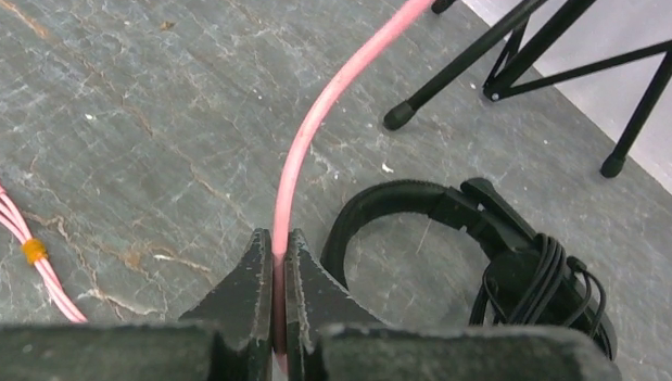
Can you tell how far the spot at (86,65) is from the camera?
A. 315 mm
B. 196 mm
A
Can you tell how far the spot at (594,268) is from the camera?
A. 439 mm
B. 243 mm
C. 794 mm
A
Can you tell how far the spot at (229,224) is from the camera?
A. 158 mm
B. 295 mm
B
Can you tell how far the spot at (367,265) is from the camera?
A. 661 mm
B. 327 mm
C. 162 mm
B
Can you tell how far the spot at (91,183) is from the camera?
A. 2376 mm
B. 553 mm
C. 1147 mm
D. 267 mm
D
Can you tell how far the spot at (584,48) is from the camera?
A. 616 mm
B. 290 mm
A
